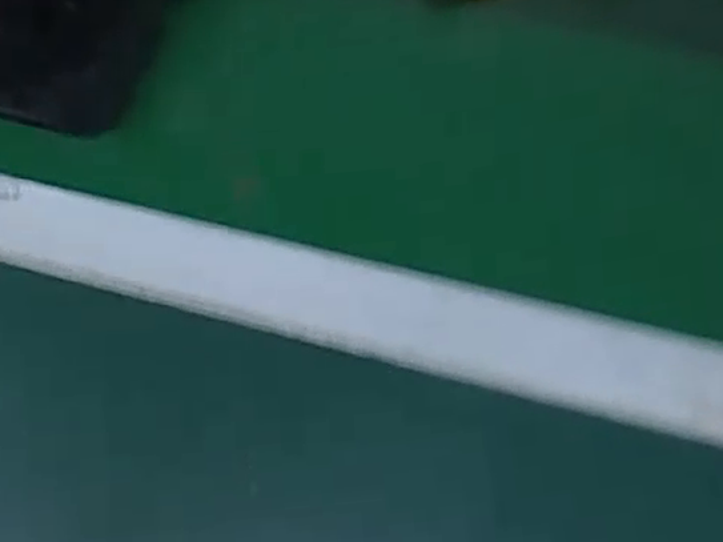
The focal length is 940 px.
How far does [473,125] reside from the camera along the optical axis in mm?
512

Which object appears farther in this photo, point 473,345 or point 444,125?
point 444,125

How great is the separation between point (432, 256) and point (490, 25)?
127 mm

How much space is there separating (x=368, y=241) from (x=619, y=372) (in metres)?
0.182

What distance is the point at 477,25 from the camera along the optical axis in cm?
51.4

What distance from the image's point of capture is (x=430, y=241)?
0.521 m

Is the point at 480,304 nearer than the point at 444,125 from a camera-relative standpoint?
Yes

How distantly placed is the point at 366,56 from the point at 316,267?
0.177 meters

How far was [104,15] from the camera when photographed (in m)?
0.435

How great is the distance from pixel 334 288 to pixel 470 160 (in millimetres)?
145

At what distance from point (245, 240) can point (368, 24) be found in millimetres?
188

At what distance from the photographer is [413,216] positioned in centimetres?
52.6

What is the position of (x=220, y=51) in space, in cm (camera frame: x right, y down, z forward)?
(-8.4, -13.0, 54.9)

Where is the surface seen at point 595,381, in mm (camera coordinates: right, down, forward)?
(94, 44, 394)

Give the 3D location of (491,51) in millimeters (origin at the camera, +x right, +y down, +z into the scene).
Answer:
(68, -117, 509)

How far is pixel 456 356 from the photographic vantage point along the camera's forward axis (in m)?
0.398

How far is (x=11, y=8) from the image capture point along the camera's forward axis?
1.454ft

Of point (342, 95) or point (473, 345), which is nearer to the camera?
point (473, 345)

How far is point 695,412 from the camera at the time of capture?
381 millimetres

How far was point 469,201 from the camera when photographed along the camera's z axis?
51.2cm
